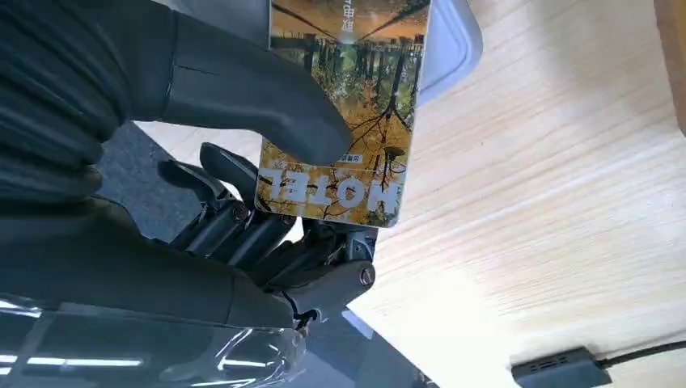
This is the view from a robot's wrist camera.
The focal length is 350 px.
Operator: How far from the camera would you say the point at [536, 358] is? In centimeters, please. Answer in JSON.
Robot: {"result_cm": 33.2}
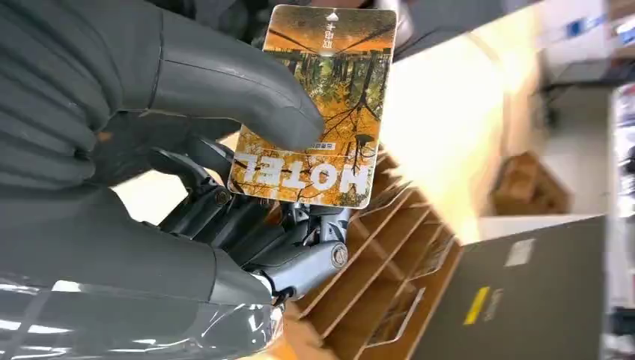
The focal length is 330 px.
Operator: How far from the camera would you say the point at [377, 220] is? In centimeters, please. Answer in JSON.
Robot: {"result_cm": 32.9}
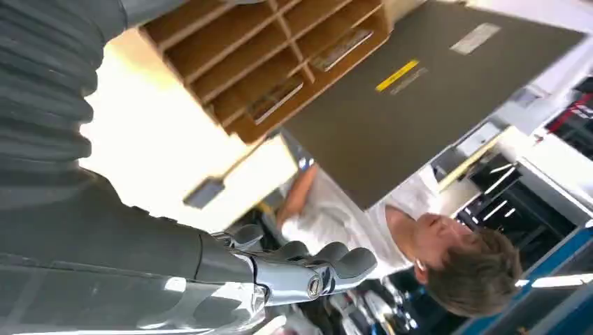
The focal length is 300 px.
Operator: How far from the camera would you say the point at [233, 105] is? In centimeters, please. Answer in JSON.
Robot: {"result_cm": 29.7}
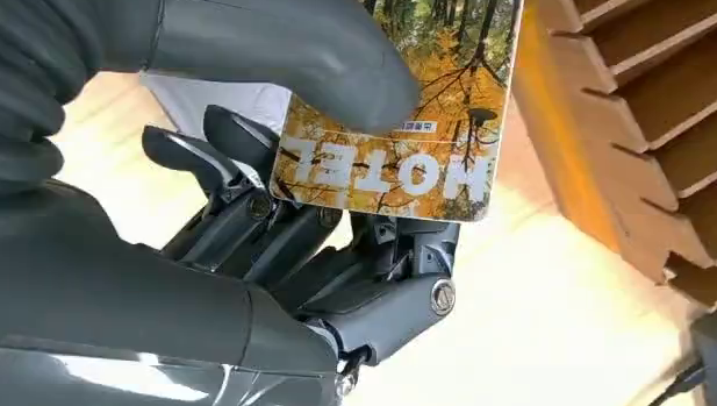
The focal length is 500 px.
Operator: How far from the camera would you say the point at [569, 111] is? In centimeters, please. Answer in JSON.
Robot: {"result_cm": 21.5}
